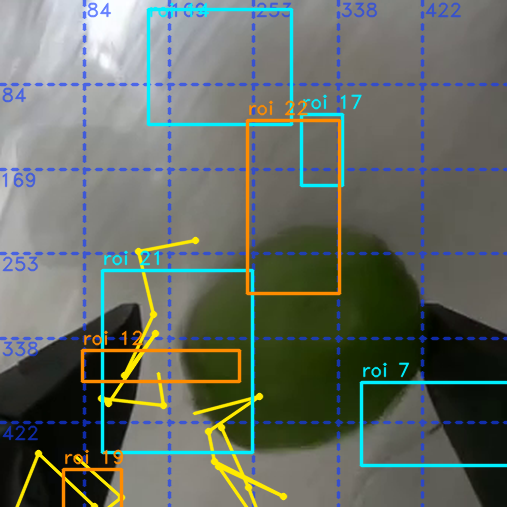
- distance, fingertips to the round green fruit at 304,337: 7 millimeters.
